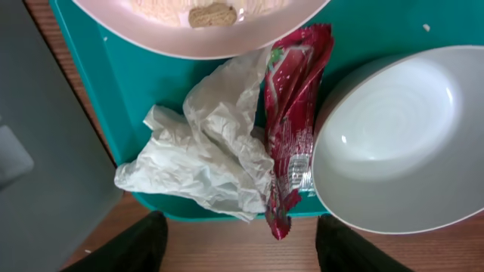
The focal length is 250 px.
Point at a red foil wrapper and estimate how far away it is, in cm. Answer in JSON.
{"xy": [291, 128], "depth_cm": 16.9}
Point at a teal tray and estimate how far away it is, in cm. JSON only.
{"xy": [91, 84], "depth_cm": 16.4}
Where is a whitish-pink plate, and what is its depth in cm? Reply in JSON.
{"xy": [190, 44], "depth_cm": 14.9}
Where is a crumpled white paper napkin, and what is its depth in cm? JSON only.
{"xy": [205, 152], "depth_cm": 15.9}
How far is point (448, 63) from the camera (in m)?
0.141
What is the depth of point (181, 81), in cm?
17.3
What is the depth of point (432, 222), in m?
0.159
